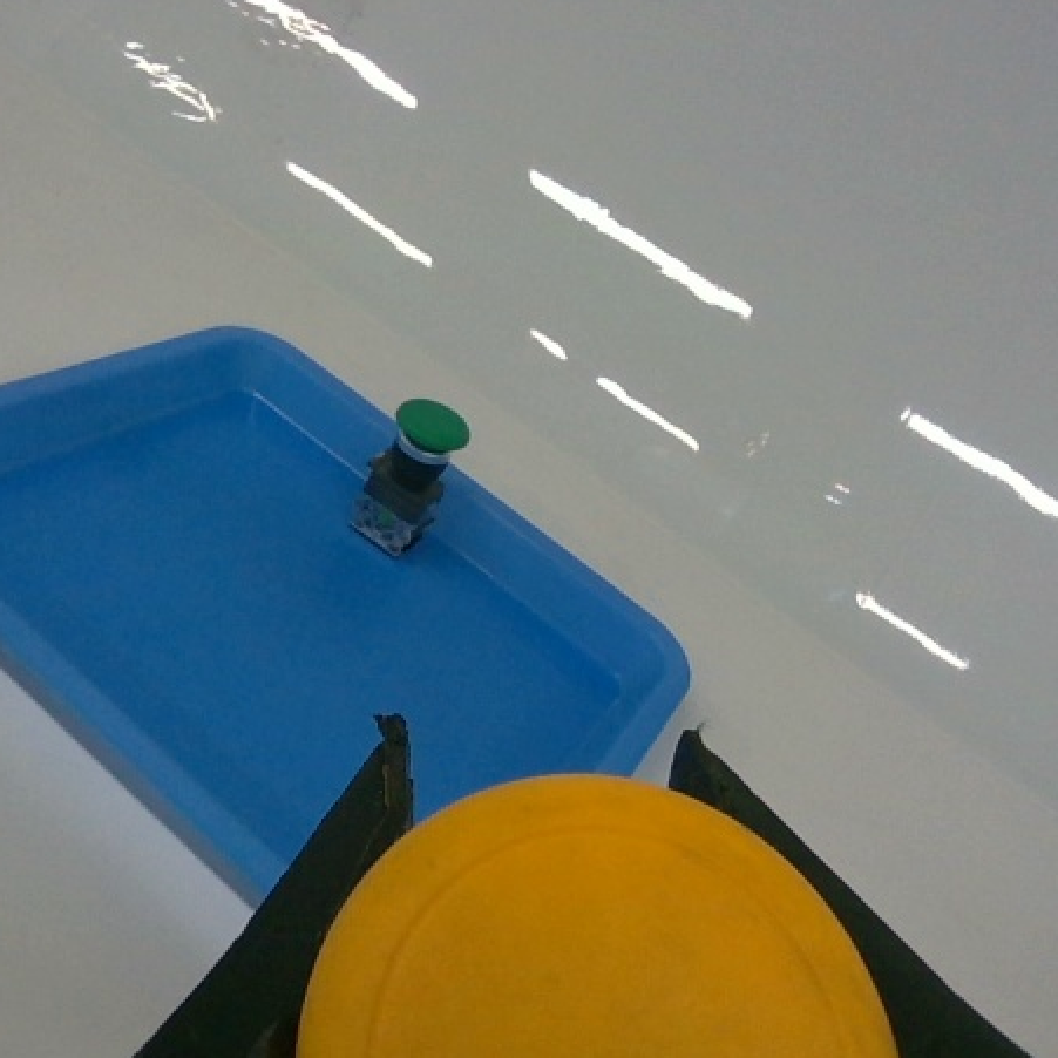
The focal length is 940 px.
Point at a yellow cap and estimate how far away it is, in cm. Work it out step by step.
Pixel: (571, 937)
Opposite edges: (329, 938), (845, 938)
Size in pixels = 845 - 329 = 516 px
Real size ≈ 3.7 cm
Depth = focal length · real size / size in pixels = 940 · 3.7 / 516 = 6.7 cm
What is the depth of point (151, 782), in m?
0.309
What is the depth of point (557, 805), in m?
0.069
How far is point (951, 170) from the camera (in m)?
0.551
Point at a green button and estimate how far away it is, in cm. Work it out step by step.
Pixel: (435, 430)
Opposite edges: (400, 411), (465, 443)
Size in pixels = √((465 - 400)² + (443 - 411)²) = 72 px
Real size ≈ 3.5 cm
Depth = focal length · real size / size in pixels = 940 · 3.5 / 72 = 45.7 cm
